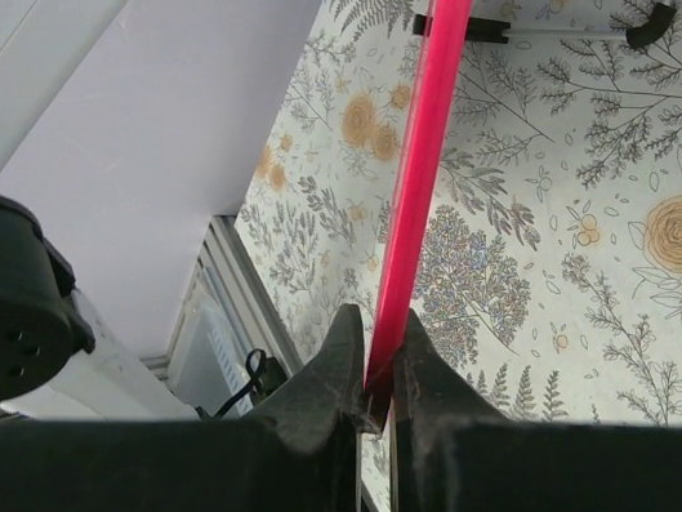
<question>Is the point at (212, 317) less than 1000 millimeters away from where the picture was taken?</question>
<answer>Yep</answer>
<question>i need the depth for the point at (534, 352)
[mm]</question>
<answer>339 millimeters</answer>
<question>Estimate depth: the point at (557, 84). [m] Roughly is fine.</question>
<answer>0.32 meters</answer>
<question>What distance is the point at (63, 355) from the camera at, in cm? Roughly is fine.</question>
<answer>28 centimeters</answer>
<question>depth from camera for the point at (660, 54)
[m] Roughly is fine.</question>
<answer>0.27 meters</answer>
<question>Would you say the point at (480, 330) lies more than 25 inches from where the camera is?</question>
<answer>Nope</answer>
